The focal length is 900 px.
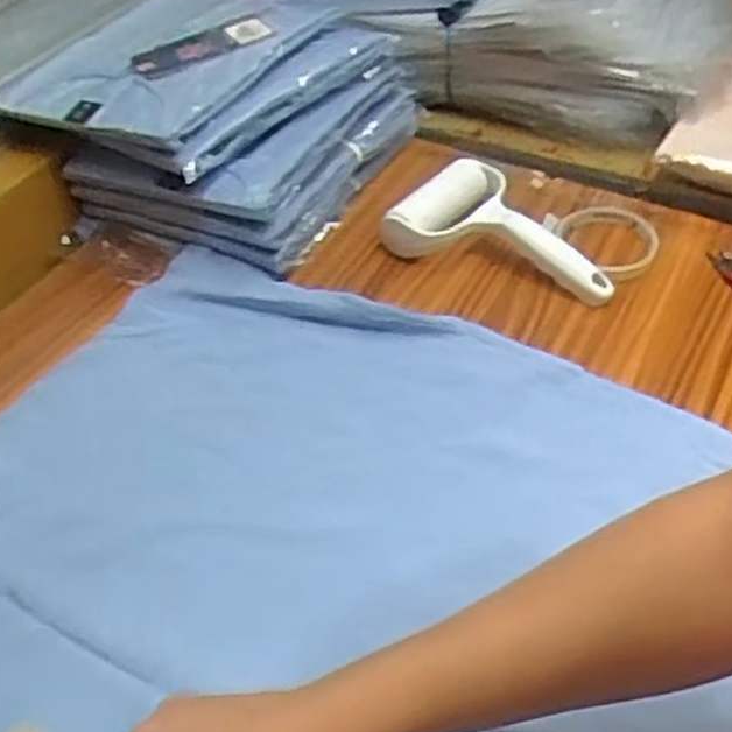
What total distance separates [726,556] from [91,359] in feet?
1.628

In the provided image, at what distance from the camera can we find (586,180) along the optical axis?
869 millimetres

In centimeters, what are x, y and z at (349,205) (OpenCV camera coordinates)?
(-1.5, -14.4, 81.3)

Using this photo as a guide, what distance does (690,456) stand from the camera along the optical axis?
616 mm

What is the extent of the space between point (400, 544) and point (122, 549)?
0.176 metres

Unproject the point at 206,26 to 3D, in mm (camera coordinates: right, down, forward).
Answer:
(-136, -291, 775)

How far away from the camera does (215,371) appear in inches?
26.78

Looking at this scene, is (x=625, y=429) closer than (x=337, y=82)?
Yes

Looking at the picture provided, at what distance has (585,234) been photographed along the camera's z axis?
790mm

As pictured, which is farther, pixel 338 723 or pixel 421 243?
pixel 421 243

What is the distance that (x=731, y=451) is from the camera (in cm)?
60.8

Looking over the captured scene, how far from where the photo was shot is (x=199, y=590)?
54.2 cm

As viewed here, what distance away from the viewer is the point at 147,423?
0.644 meters

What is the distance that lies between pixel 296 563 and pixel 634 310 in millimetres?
350

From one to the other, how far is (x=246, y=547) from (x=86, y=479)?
127 mm

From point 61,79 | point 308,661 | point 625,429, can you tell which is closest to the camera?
point 308,661

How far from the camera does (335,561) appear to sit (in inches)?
21.96

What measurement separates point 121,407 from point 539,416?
0.991ft

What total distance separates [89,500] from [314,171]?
330mm

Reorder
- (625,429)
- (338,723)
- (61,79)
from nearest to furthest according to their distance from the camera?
1. (338,723)
2. (625,429)
3. (61,79)

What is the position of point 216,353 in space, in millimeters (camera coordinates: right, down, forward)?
(-115, -9, 688)

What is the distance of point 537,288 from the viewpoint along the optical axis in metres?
0.722

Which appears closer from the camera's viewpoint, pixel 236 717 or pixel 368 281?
pixel 236 717
